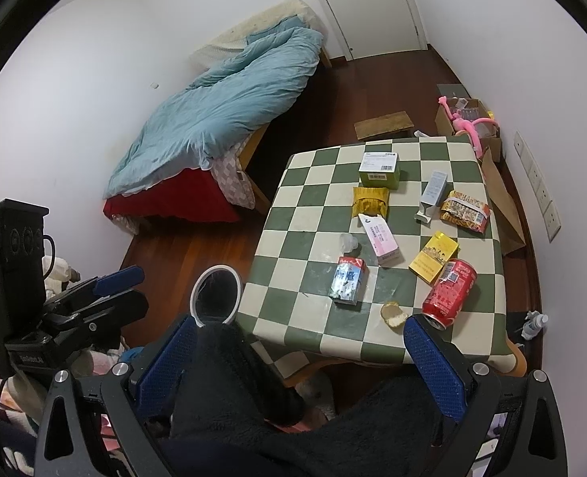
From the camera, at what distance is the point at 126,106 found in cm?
177.0

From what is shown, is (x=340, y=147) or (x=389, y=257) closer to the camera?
(x=389, y=257)

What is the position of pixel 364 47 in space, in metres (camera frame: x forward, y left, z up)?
(1.993, -0.741, 2.064)

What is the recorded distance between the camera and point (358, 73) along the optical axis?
6.274ft

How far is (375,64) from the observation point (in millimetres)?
1920

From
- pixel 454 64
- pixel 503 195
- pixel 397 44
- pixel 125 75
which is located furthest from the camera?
pixel 397 44

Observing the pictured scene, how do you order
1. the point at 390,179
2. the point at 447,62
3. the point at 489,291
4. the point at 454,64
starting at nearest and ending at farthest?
the point at 489,291, the point at 390,179, the point at 454,64, the point at 447,62

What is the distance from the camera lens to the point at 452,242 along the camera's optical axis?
0.405m

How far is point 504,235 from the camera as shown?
2.084 feet

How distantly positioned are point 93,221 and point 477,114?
2803 millimetres

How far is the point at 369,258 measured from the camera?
488 millimetres

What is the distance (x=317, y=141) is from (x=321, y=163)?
36.55 inches

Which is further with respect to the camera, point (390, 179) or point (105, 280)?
point (390, 179)

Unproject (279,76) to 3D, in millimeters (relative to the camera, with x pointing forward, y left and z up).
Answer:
(1232, 91, 959)

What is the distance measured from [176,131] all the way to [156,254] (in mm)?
930

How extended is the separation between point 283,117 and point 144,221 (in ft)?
5.103

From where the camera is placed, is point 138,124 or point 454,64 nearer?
point 454,64

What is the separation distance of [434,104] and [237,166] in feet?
4.457

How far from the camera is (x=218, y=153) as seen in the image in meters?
0.923

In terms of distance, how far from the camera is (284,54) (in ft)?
4.715

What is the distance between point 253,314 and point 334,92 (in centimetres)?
198.1

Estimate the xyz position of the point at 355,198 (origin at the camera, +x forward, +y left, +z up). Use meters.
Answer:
(0.533, -0.138, 0.089)

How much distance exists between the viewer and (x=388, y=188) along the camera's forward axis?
1.794ft
